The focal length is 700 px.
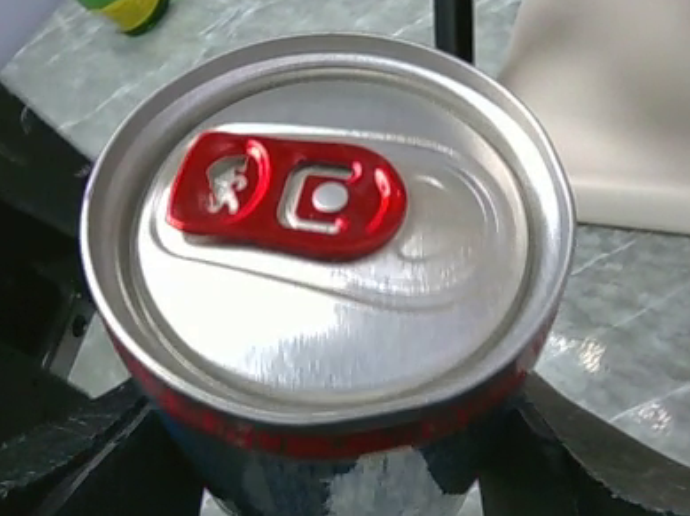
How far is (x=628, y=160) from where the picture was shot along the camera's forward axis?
32.8 cm

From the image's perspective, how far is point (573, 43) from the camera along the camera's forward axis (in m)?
0.369

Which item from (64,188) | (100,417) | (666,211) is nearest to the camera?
(100,417)

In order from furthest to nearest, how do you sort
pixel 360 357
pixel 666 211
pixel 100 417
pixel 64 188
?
1. pixel 666 211
2. pixel 64 188
3. pixel 100 417
4. pixel 360 357

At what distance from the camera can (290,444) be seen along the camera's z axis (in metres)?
0.074

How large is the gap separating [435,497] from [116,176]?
6.4 cm

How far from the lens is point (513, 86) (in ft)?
1.231

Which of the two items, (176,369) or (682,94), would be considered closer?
(176,369)

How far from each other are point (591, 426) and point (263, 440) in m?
0.045

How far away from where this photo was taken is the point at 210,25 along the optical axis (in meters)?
0.571

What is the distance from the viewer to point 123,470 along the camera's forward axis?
3.59 inches

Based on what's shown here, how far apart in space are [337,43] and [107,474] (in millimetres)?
63

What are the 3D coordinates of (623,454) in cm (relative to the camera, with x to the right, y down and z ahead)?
(3.3, 2.4, 8.2)

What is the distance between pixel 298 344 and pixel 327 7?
0.480 m

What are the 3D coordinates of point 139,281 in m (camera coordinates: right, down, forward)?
(-0.023, 0.003, 0.080)

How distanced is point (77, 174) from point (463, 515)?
0.248 metres

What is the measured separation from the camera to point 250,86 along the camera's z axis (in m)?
0.093

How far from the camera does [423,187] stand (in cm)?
8.3

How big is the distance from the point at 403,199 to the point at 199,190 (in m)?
0.024

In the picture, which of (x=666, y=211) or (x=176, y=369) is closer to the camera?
(x=176, y=369)

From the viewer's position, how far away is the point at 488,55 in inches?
16.75

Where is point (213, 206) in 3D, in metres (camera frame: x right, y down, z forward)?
(-0.015, -0.006, 0.082)
